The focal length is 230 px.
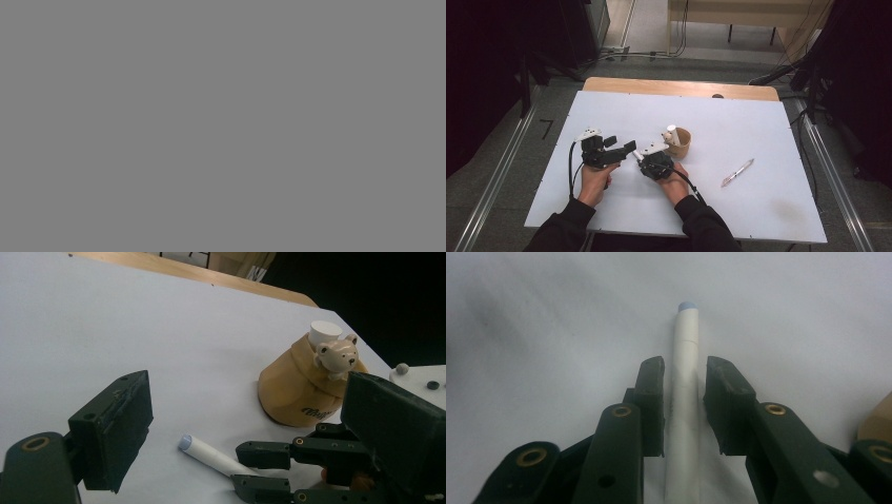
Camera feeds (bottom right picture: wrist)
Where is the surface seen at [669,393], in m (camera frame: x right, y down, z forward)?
(0.001, 0.007, 0.110)

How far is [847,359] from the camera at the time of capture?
0.118 m

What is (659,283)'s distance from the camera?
0.479ft

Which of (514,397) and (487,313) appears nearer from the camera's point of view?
(514,397)

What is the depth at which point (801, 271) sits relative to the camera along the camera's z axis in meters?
0.152

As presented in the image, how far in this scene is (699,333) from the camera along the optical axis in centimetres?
12.6

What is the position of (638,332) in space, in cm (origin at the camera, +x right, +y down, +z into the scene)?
(-1.7, -2.6, 12.7)

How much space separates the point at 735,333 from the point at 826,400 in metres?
0.055

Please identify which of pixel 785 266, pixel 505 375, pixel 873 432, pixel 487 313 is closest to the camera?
pixel 873 432

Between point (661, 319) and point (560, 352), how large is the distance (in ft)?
0.189

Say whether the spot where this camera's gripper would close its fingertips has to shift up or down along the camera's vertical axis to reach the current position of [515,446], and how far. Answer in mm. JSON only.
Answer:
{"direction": "down", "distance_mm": 21}

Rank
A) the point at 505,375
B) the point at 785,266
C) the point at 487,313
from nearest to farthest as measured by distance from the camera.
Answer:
1. the point at 505,375
2. the point at 487,313
3. the point at 785,266

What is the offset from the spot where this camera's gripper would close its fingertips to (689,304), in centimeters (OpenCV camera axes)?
(0.3, -4.9, 1.3)

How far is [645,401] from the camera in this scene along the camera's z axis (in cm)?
7.1

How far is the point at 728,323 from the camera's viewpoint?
0.426 ft

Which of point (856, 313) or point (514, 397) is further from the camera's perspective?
point (856, 313)

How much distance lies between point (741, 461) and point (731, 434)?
0.095 ft

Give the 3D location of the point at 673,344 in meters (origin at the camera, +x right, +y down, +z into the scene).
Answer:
(0.003, -0.017, 0.117)

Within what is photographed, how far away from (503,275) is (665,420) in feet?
0.481

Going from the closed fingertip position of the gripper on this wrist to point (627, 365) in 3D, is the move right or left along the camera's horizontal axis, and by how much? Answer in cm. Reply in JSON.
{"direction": "left", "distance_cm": 3.0}

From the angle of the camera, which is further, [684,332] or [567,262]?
[567,262]

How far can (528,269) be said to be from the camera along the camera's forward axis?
153mm

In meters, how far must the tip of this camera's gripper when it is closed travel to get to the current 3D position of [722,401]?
0.039

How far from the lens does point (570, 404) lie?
0.348ft

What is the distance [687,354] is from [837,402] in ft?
0.241

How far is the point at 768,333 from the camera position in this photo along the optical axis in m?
0.126

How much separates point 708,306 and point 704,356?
36 mm
